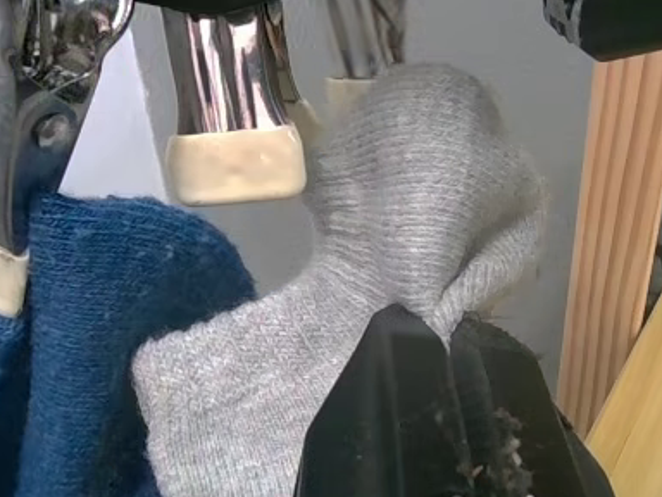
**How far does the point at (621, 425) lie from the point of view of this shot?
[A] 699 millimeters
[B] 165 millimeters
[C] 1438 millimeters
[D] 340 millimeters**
[D] 340 millimeters

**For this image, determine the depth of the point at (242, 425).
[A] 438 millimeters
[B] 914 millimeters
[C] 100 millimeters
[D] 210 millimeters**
[C] 100 millimeters

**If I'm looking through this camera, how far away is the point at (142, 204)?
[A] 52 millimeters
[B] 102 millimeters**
[B] 102 millimeters

